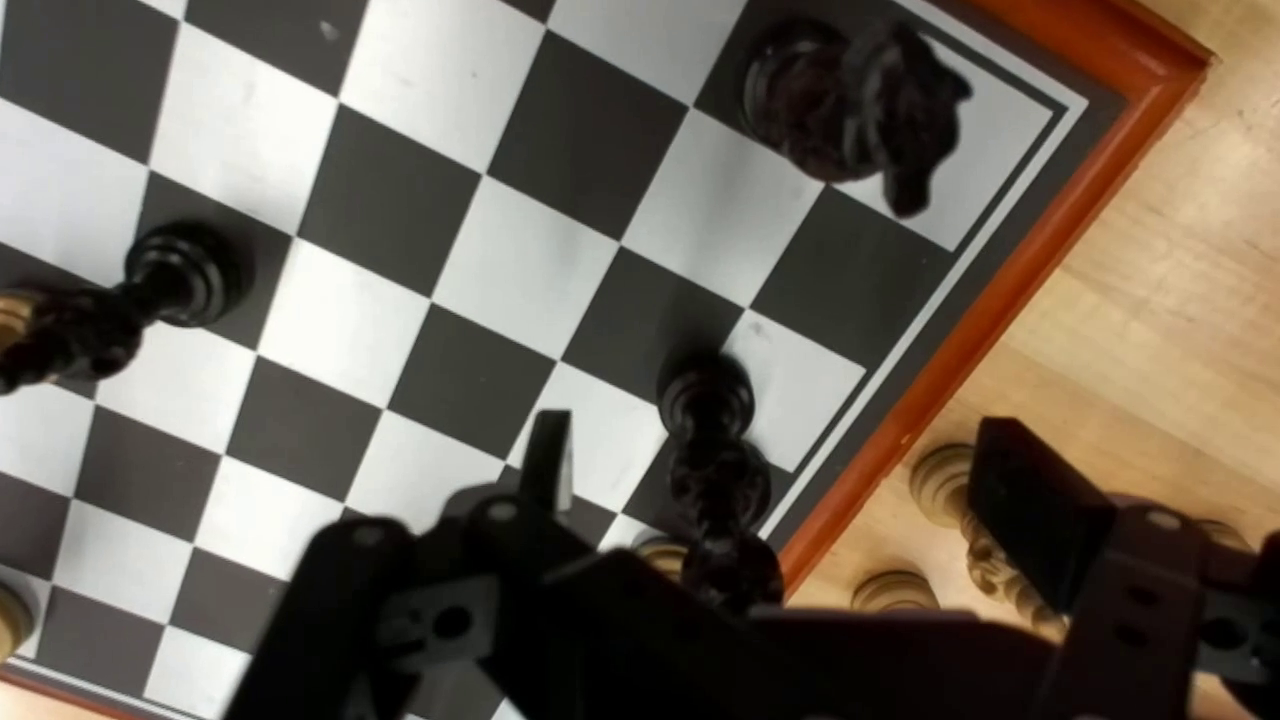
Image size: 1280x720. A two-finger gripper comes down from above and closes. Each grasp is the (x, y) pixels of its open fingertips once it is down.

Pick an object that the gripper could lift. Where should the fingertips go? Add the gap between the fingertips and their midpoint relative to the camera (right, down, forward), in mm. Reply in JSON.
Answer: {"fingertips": [[629, 482], [810, 468]], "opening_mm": 46, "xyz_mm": [20, 29, 186]}

